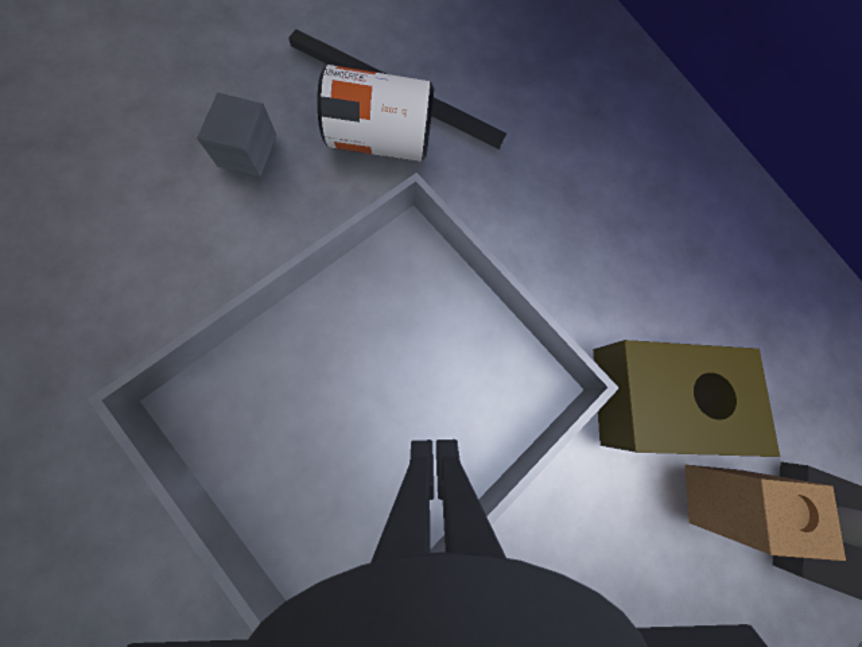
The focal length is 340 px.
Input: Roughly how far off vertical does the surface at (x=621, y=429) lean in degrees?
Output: 0
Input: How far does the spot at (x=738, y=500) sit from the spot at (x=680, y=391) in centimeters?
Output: 10
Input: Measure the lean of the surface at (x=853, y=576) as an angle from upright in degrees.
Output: 90
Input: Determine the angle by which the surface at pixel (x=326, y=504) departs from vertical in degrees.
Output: 90
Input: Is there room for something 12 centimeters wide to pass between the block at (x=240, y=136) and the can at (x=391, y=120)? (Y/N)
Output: N
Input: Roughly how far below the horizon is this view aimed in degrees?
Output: 75
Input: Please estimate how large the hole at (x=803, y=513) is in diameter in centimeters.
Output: 3
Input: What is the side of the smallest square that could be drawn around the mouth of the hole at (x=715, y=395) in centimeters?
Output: 4
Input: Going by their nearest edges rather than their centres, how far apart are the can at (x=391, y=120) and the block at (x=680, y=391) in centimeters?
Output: 27
